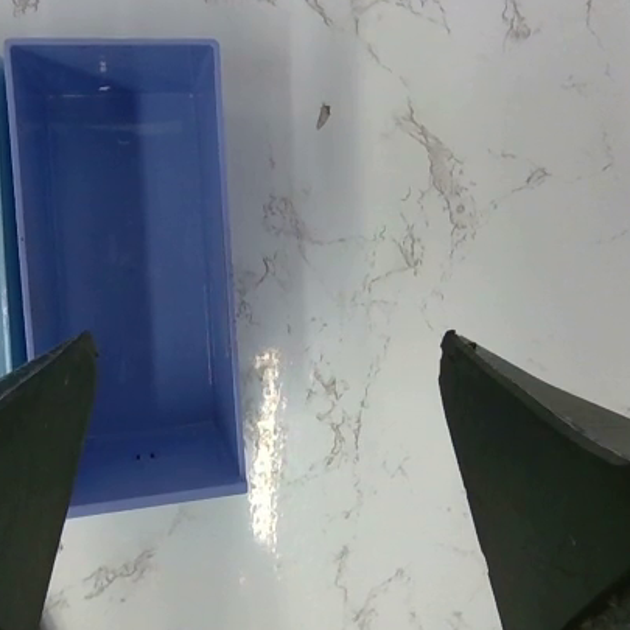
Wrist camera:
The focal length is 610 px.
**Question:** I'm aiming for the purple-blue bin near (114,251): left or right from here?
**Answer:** left

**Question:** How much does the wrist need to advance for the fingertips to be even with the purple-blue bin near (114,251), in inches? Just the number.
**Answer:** 4.4

